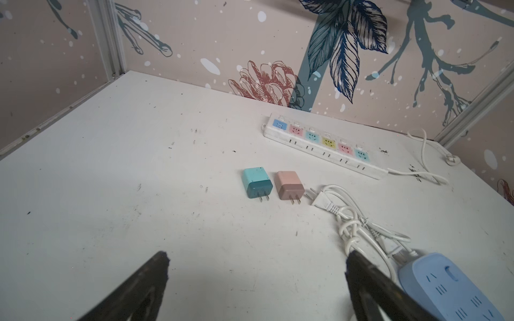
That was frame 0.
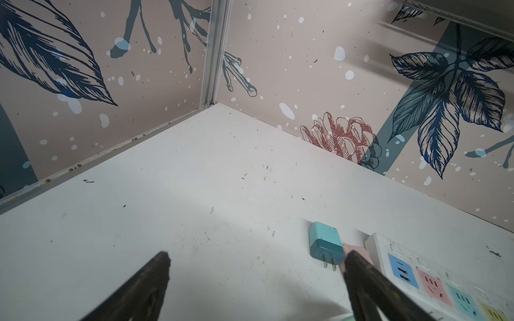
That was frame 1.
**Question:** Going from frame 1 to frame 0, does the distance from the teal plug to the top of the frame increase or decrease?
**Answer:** Decrease.

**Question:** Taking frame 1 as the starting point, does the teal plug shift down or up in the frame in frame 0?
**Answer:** Up.

